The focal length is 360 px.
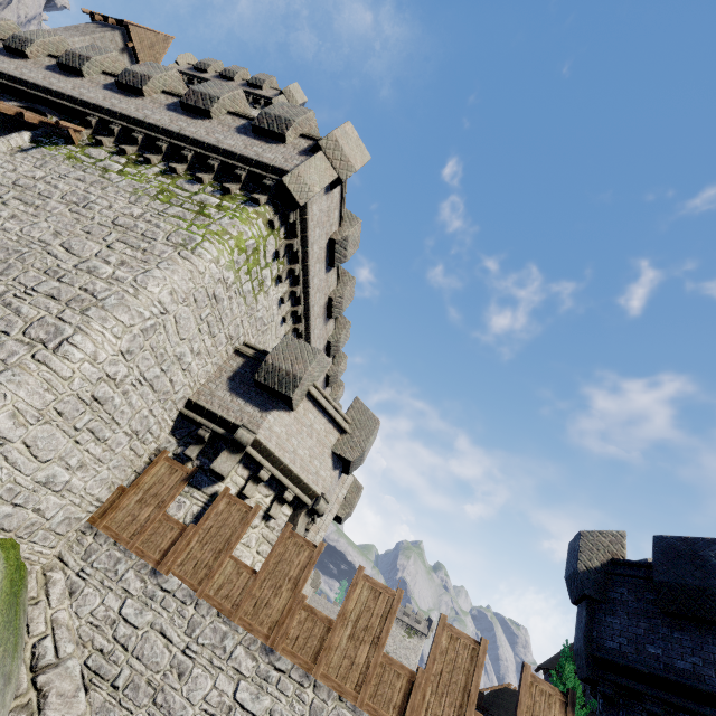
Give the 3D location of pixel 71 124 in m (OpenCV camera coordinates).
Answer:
(-8.92, -7.25, 11.13)

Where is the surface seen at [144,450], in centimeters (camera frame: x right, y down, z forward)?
(-566, 245, 950)

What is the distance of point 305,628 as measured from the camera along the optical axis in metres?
7.75

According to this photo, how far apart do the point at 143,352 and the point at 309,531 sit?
8.01 metres

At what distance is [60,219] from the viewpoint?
29.6ft

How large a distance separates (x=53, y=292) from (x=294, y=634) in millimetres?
8880

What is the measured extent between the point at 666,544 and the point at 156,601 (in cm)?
1257

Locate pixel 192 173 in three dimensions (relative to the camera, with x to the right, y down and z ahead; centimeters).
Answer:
(-503, -561, 1092)

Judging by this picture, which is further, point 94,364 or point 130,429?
point 130,429

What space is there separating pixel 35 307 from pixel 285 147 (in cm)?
830

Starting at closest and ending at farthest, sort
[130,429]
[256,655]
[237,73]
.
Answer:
[256,655] < [130,429] < [237,73]

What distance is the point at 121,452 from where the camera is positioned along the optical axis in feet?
28.7

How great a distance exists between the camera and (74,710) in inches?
261

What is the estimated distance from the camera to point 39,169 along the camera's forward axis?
1033 centimetres

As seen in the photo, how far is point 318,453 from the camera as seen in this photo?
445 inches

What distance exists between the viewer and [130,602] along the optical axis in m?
7.77

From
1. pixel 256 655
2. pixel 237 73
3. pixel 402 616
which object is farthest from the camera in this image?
pixel 402 616

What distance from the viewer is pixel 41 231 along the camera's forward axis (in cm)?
869

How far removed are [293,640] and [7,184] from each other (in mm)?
13672

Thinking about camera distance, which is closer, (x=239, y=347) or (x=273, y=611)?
(x=273, y=611)

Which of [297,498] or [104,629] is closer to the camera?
[104,629]

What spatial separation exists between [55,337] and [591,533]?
1491 cm

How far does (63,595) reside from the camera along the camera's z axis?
25.3ft
